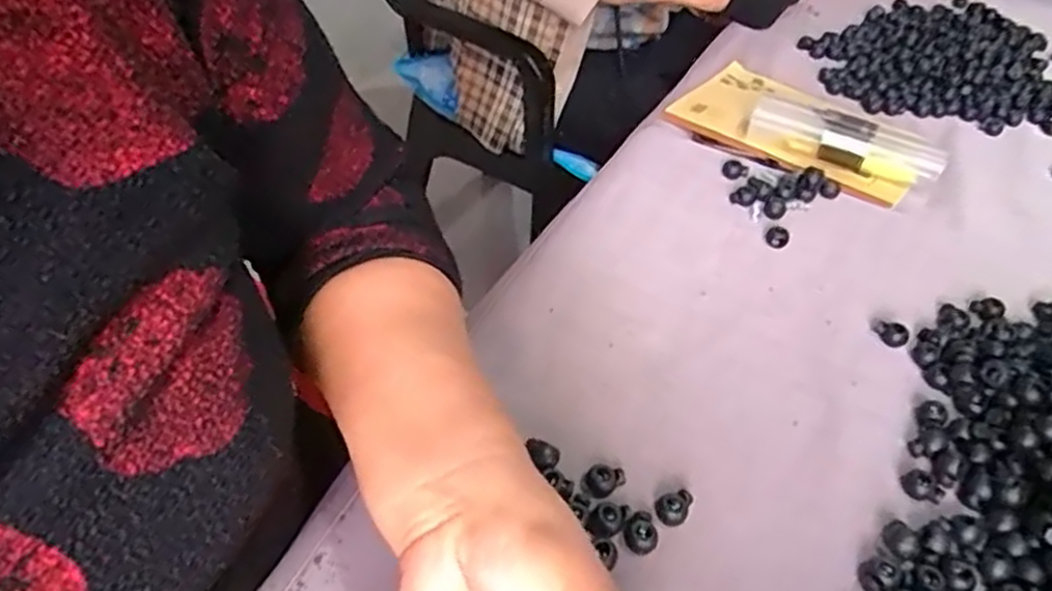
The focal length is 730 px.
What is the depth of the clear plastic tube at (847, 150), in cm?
59.8
